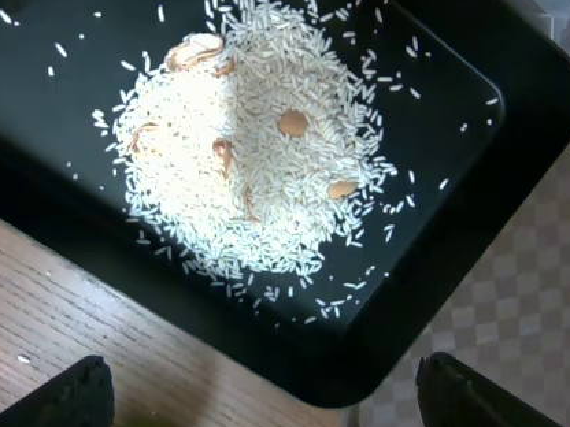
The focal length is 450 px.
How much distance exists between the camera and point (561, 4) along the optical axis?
217 mm

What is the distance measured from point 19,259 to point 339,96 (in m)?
0.178

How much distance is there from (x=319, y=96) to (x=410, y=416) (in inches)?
7.29

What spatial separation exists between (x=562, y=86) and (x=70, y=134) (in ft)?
0.727

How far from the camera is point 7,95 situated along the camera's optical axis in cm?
19.9

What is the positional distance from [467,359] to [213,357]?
0.466 ft

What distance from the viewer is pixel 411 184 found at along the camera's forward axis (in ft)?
0.754

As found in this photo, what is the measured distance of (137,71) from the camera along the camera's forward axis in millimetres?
203

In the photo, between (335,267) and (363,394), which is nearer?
(363,394)

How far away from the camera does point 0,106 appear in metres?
0.200

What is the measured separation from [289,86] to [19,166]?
13.4 centimetres

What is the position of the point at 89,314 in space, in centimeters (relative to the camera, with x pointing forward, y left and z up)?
(22.6, 10.2, -5.2)

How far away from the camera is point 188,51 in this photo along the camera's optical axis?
20.4 cm

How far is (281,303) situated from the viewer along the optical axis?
23.3cm

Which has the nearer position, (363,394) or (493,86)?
(363,394)

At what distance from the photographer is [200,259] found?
0.732ft

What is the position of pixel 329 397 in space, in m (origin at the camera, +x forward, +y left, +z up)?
(0.207, -0.021, -0.086)

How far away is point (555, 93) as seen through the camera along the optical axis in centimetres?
20.1

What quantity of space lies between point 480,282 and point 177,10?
20.6 centimetres

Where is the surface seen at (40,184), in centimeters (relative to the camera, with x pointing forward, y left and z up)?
(20.7, 11.7, 1.4)
